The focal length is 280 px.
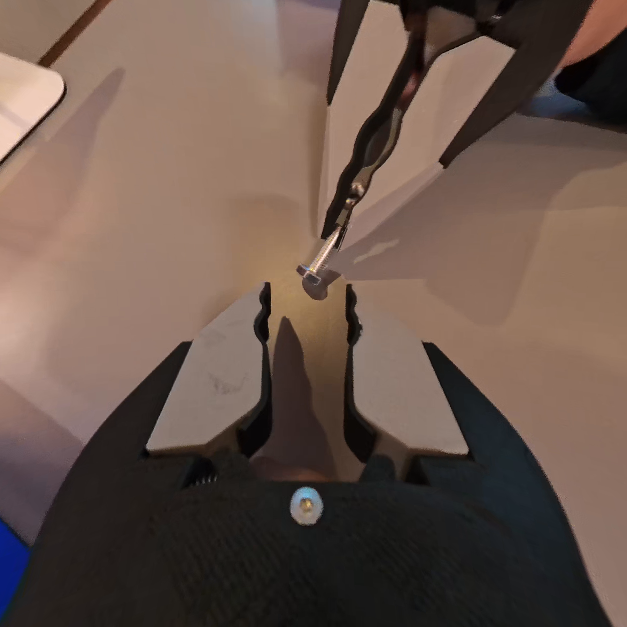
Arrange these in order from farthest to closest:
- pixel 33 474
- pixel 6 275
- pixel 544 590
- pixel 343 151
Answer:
pixel 6 275
pixel 33 474
pixel 343 151
pixel 544 590

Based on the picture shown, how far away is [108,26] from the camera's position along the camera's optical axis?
0.28 m

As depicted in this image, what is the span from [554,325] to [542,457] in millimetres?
71

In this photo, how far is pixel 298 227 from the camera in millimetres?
194

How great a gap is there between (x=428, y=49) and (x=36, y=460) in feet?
1.01

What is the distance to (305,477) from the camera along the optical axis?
14.9cm

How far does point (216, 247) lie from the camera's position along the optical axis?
19.5 cm

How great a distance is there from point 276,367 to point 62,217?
21.0 cm

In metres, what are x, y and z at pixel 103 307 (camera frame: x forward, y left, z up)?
(0.190, 0.144, 0.005)

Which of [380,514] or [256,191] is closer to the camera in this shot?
[380,514]

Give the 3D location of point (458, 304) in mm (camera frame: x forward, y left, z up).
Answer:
(168, -86, 5)

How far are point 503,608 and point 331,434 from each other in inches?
4.64

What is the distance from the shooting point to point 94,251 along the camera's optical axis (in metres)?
0.20

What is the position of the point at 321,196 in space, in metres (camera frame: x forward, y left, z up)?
(0.156, -0.004, 0.065)

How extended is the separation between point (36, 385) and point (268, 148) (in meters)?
0.23

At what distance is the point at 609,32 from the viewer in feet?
0.46

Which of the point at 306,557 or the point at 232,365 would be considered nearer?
the point at 306,557

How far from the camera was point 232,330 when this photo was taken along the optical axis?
98mm

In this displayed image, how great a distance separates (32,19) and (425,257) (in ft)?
1.61

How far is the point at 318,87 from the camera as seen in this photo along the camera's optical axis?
0.756 feet

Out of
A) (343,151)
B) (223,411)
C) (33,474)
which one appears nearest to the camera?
(223,411)

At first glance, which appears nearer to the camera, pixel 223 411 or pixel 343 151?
pixel 223 411

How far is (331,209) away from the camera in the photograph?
5.93 inches
